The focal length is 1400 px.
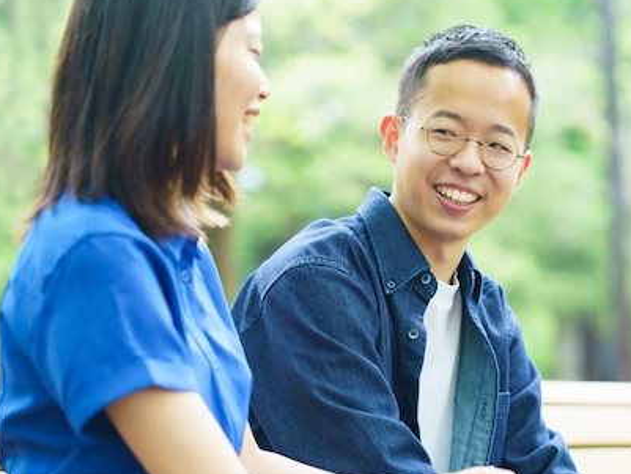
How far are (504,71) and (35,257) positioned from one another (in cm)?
154

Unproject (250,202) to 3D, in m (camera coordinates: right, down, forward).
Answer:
(-0.87, -0.47, 18.95)

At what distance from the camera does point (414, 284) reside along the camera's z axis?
306 centimetres

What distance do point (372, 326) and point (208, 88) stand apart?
3.21 feet

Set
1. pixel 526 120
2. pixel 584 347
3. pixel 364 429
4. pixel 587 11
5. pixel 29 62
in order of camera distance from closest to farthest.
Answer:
1. pixel 364 429
2. pixel 526 120
3. pixel 29 62
4. pixel 587 11
5. pixel 584 347

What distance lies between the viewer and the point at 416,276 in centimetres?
306

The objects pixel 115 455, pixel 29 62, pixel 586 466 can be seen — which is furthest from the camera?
pixel 29 62

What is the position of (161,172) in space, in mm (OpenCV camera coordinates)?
(-222, -93, 2034)

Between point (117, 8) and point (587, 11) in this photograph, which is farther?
point (587, 11)

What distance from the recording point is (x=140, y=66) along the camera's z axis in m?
2.02

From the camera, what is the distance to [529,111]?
127 inches

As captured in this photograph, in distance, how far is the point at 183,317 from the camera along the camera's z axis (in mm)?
2020

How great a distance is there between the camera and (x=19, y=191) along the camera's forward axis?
1722 cm

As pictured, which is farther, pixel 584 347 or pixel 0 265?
pixel 584 347

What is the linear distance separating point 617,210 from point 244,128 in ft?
47.0

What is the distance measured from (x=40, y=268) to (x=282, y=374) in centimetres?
94

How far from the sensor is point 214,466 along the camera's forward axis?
6.21 ft

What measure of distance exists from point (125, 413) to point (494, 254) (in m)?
19.0

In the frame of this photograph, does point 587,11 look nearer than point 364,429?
No

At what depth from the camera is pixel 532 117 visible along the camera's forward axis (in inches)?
129

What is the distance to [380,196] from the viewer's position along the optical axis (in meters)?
3.22

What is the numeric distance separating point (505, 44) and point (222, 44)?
1.28m

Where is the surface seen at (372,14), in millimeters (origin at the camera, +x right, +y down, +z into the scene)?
(815, -3188, 20200)
